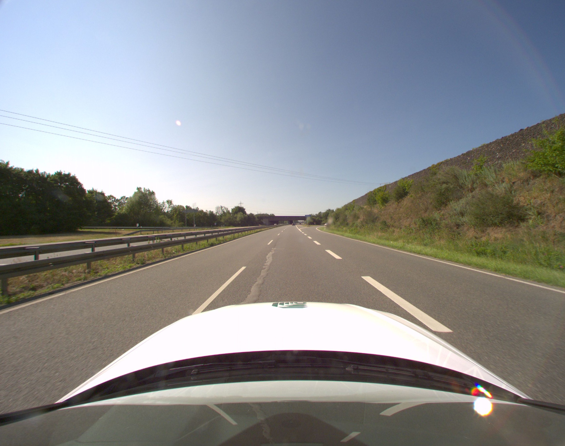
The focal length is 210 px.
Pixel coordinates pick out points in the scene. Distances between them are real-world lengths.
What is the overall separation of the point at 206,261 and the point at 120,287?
12.0 feet

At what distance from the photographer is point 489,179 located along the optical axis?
42.9ft

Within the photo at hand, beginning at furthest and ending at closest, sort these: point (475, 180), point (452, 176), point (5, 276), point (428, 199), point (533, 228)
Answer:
point (428, 199) > point (452, 176) > point (475, 180) > point (533, 228) > point (5, 276)

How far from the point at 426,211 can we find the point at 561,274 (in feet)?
43.5

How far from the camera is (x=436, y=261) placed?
339 inches

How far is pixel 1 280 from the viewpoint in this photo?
17.2ft

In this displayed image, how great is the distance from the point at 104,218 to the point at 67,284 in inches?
2802

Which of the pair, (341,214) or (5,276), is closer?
(5,276)

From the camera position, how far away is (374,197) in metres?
34.1

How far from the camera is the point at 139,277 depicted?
6125mm

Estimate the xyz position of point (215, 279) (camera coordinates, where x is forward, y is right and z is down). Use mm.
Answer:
(5775, -1935, 1555)

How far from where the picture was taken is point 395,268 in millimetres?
7035

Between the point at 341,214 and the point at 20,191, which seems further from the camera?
the point at 341,214

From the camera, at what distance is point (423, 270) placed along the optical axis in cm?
678

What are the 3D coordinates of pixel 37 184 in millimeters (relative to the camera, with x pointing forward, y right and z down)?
(33404, -39285, -5859)

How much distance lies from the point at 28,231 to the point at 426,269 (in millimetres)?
47306

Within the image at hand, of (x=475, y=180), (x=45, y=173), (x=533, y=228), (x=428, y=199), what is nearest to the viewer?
(x=533, y=228)

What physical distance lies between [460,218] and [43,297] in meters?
18.4

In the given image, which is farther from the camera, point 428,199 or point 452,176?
point 428,199

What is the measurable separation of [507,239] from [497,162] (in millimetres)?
8976

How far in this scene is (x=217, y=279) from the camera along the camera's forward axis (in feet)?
19.2

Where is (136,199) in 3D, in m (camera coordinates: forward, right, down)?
(62.50, -44.21, -6.44)

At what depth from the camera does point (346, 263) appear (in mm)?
7930
